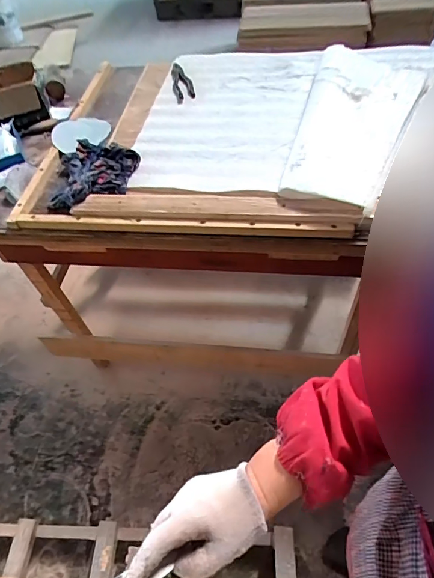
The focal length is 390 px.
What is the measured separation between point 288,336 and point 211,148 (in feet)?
2.758

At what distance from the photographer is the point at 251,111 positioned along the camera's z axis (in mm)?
985

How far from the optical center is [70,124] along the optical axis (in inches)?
38.53

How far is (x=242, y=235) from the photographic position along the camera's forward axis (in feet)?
2.531

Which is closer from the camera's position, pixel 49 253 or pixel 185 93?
pixel 49 253

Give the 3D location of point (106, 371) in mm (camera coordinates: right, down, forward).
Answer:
(-407, 303, 1459)

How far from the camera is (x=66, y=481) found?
1269 mm

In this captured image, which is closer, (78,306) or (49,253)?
(49,253)

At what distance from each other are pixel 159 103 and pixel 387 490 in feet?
3.216

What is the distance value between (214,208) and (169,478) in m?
0.905

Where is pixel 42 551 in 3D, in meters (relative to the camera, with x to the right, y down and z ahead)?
(-0.510, 0.767, 1.154)

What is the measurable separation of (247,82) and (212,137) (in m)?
0.247

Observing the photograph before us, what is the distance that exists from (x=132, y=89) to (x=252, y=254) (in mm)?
639

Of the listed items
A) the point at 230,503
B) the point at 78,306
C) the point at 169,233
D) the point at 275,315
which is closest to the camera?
the point at 230,503

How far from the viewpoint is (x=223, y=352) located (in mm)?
1203

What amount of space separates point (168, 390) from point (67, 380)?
0.382 metres

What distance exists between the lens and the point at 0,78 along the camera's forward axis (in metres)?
1.037

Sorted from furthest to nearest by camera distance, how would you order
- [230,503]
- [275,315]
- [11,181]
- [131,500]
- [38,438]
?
[275,315]
[38,438]
[131,500]
[11,181]
[230,503]

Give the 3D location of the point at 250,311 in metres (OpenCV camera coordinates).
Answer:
(0.135, 0.090, 1.574)

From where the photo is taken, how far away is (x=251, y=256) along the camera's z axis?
820mm

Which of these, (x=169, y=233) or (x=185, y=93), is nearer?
(x=169, y=233)

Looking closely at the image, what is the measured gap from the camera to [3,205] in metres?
0.887

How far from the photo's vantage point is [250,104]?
1003mm
